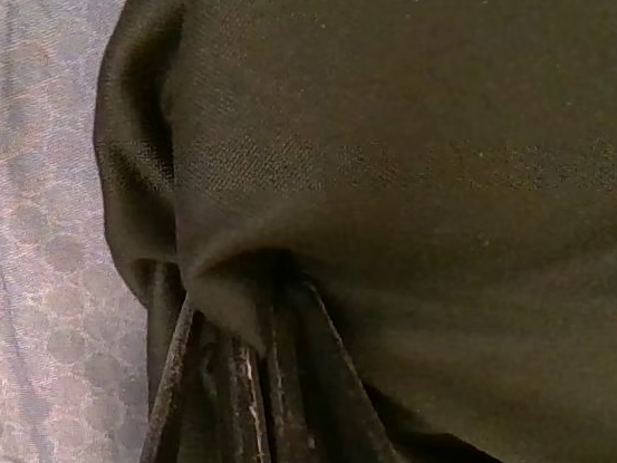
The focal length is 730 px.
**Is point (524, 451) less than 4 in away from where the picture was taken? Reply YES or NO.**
NO

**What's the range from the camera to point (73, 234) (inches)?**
Around 4.9 in

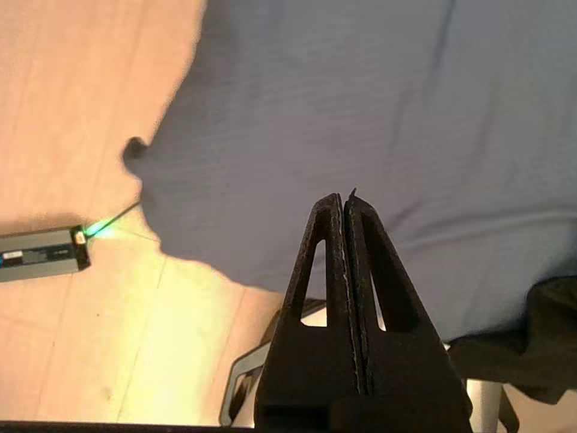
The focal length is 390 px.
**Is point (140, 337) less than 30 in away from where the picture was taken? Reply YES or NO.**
NO

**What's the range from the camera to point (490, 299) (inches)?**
Around 13.7 in

